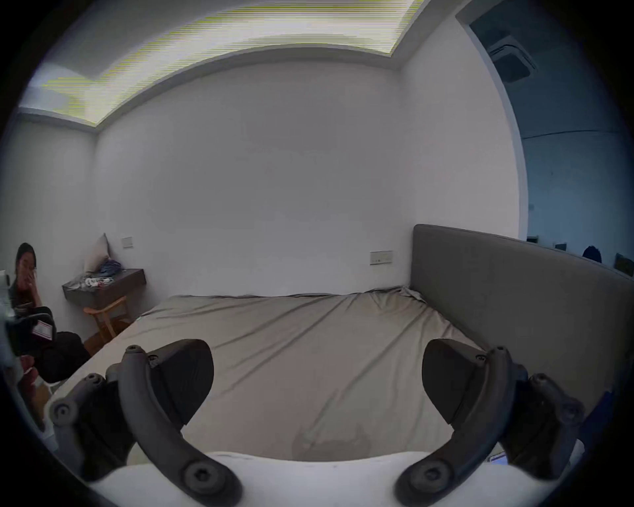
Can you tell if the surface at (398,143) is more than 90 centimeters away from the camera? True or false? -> true
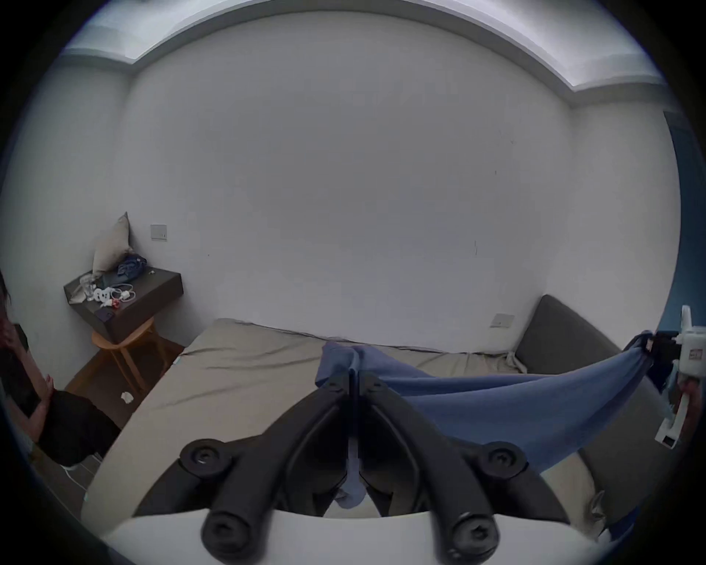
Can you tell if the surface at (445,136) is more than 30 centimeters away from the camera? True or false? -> true
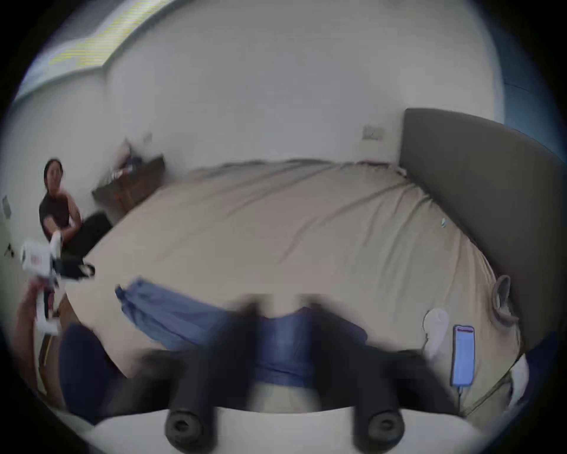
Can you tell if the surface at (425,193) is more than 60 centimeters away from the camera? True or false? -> true
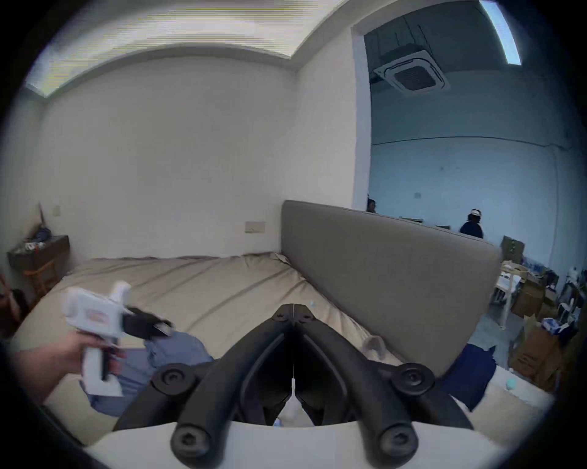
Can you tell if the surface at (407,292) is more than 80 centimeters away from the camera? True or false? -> false
